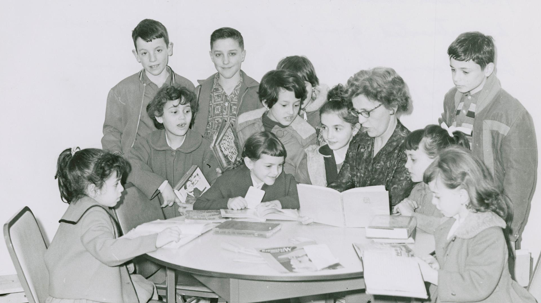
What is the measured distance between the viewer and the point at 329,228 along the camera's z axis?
267 centimetres

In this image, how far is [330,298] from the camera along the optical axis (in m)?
3.20

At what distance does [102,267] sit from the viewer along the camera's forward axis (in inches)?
93.9

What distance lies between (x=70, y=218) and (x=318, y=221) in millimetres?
1293

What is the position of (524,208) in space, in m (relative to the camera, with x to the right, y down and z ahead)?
(1.72, 0.39, 3.35)

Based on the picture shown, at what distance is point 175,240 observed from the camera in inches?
91.5

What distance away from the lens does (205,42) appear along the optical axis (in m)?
3.99

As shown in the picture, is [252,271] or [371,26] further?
[371,26]

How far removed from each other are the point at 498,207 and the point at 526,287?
2295mm

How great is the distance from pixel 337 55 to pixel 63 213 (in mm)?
2548

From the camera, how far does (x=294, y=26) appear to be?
13.0 feet

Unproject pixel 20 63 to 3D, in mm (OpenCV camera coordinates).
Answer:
(-1878, -666, 3711)

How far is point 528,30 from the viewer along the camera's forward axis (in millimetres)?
3729

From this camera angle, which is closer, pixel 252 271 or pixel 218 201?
pixel 252 271

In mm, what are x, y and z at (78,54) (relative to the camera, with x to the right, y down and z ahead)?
(-1486, -752, 3811)

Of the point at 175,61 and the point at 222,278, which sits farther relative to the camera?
the point at 175,61

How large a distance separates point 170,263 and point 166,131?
1.64 metres

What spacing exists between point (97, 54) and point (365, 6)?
2141mm

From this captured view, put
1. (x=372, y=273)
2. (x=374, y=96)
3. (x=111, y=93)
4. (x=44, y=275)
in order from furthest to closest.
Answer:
(x=111, y=93), (x=374, y=96), (x=44, y=275), (x=372, y=273)

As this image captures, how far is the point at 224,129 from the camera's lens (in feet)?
11.9

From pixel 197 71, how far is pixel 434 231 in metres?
2.40

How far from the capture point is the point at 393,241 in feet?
7.72

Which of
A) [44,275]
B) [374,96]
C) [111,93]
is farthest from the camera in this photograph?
[111,93]
